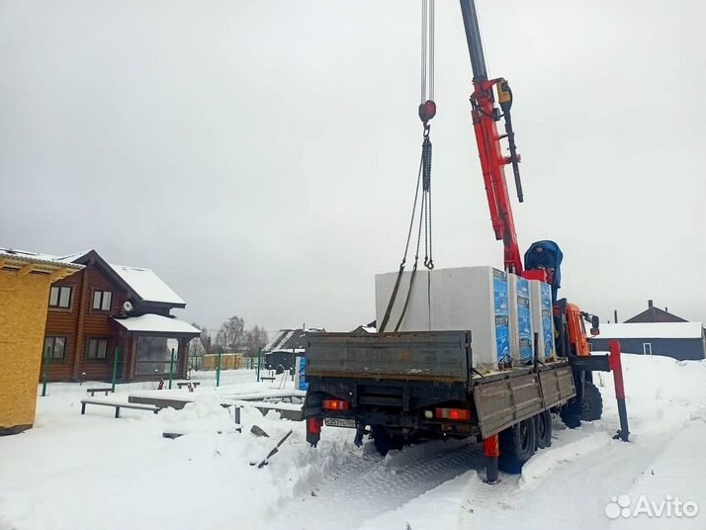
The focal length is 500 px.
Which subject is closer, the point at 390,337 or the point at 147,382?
the point at 390,337

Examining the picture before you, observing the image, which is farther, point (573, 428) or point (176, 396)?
point (176, 396)

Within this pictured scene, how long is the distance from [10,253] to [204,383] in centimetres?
1494

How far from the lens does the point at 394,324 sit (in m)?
7.83

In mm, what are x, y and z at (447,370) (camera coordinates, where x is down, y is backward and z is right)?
(1219, -5752, 1093)

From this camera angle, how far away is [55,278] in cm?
1079

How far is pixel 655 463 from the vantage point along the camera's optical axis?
23.5 ft

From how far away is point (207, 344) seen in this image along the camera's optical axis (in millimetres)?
50280

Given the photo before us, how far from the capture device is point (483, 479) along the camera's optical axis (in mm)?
6707

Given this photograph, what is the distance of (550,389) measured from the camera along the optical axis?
841 cm

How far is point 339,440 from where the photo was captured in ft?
28.2

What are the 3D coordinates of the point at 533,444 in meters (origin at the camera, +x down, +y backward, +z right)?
(2.82, -7.79, 2.83)

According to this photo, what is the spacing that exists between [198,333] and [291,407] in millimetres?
17049

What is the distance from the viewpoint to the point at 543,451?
8259 mm

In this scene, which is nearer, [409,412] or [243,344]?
[409,412]

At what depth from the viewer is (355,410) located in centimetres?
670

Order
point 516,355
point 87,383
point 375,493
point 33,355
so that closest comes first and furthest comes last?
point 375,493
point 516,355
point 33,355
point 87,383

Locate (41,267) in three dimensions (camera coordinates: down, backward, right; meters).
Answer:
(0.05, -10.23, -6.41)

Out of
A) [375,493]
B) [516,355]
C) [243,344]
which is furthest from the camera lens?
[243,344]

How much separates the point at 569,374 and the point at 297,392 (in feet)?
26.6

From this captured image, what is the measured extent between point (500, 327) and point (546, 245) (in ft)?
18.5

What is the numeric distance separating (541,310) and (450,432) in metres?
4.13

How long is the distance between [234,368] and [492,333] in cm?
3301
